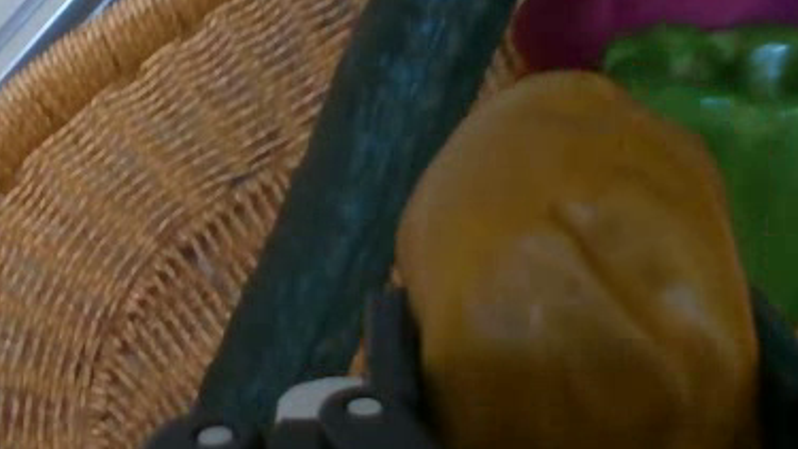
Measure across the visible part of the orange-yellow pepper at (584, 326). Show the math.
Real size ≈ 4.2 cm
Edge pixels: (422, 367), (748, 286)
Apparent size = √((748 - 422)² + (367 - 286)²) = 336 px
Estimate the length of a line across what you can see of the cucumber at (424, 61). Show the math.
Real size ≈ 3.8 cm
Edge pixels: (356, 28), (479, 87)
Apparent size = √((479 - 356)² + (87 - 28)²) = 136 px
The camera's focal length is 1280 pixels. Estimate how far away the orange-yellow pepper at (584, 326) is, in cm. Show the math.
Depth = focal length · real size / apparent size = 1280 · 4.2 / 336 = 16.0 cm
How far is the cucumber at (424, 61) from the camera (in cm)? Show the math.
Depth = focal length · real size / apparent size = 1280 · 3.8 / 136 = 35.8 cm
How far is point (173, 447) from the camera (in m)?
0.130
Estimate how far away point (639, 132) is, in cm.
17.7
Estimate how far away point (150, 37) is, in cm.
41.2
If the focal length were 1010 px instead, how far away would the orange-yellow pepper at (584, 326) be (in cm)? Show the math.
Depth = focal length · real size / apparent size = 1010 · 4.2 / 336 = 12.6 cm
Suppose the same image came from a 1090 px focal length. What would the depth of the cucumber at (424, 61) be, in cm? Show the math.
Depth = focal length · real size / apparent size = 1090 · 3.8 / 136 = 30.5 cm
